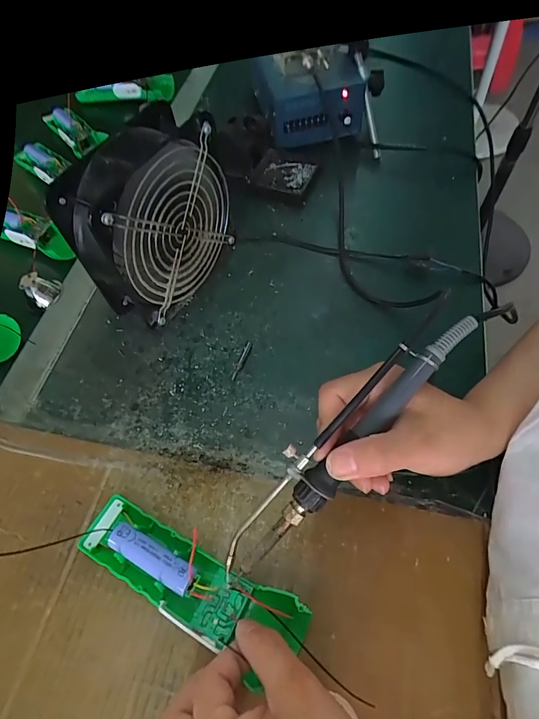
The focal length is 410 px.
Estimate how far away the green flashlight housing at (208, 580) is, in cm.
26.2
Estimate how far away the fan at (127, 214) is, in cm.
34.9
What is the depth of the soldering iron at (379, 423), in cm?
24.0
